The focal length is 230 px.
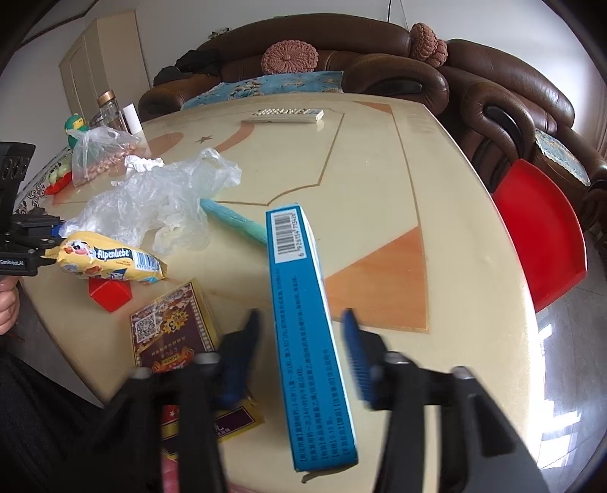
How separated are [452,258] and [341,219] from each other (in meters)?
0.101

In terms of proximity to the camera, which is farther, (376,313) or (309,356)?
(376,313)

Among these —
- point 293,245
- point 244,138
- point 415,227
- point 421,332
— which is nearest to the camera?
point 293,245

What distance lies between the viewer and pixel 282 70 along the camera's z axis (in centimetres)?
108.8

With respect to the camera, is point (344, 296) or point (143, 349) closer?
point (143, 349)

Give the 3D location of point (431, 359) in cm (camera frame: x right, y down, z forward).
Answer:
(8.0, 6.3, 11.5)

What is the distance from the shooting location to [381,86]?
0.768m

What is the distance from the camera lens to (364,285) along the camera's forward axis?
154 millimetres

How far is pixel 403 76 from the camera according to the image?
27.27 inches

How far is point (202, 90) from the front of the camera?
1.175 metres

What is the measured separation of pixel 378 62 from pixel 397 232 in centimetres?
98.3

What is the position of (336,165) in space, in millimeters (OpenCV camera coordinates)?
(42, -107, 258)

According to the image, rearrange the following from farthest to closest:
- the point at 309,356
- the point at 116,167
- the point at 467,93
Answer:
the point at 467,93 > the point at 116,167 > the point at 309,356

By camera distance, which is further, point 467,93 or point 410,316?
point 467,93

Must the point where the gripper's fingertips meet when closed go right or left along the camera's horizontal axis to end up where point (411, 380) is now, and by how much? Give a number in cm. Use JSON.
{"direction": "right", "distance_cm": 3.5}

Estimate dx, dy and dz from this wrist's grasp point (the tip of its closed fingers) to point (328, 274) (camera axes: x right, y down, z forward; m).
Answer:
(0.019, -0.023, 0.033)

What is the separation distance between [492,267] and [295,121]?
1.232 feet

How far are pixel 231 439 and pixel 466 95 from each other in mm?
1282

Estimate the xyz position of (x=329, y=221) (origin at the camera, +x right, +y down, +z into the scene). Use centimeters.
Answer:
(2.5, -2.9, 19.6)

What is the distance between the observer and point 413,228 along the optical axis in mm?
184

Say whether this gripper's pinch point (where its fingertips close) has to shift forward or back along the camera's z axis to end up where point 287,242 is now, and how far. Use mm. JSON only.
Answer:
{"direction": "back", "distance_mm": 31}

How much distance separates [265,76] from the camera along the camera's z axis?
101.8cm

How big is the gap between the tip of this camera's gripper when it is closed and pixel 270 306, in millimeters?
29

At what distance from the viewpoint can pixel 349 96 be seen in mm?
512

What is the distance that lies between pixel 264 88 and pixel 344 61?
1.983 ft

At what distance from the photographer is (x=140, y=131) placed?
1.958 feet

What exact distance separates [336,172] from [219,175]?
140mm
